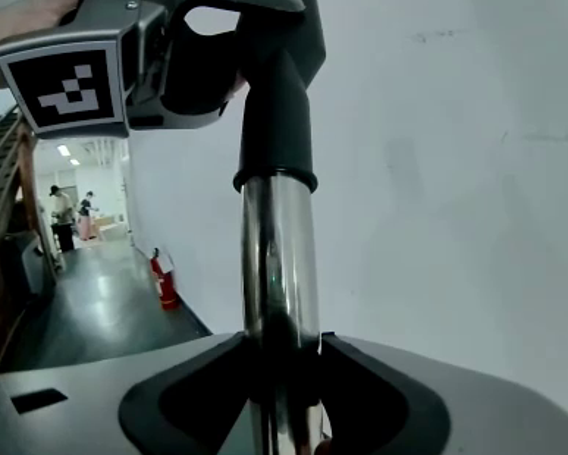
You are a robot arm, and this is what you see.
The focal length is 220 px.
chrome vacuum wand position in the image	(278, 266)
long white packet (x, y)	can't see any long white packet
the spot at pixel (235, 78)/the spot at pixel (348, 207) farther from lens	the spot at pixel (348, 207)
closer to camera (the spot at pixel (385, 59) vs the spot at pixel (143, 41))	the spot at pixel (143, 41)
